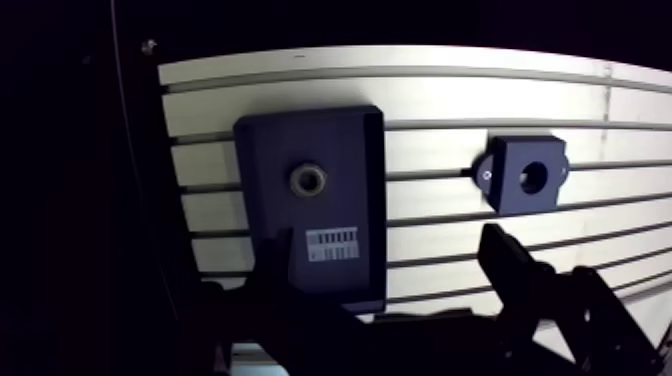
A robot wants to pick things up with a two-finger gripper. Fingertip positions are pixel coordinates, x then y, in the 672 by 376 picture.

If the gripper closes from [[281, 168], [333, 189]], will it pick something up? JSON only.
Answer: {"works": true}

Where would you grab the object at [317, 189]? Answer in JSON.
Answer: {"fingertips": [[279, 180], [337, 177]]}

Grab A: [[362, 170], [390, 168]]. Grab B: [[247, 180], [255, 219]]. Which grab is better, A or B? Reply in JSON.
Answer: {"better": "A", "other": "too_narrow"}

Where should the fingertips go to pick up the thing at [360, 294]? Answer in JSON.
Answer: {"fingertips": [[361, 214], [393, 210]]}

